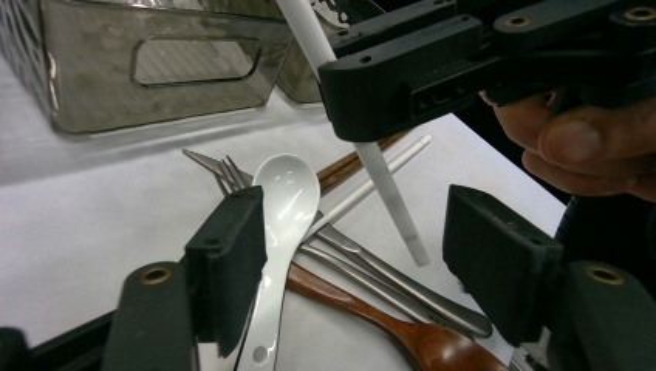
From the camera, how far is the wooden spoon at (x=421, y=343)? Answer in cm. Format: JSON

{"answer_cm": 17.9}

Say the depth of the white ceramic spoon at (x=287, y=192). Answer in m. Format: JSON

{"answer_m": 0.201}

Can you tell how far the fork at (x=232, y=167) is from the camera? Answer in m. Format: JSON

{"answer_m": 0.219}

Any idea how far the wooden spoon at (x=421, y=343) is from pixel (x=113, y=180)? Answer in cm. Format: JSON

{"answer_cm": 18.5}

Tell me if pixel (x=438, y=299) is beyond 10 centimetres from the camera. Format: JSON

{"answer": true}

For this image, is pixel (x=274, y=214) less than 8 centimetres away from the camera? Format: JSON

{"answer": false}

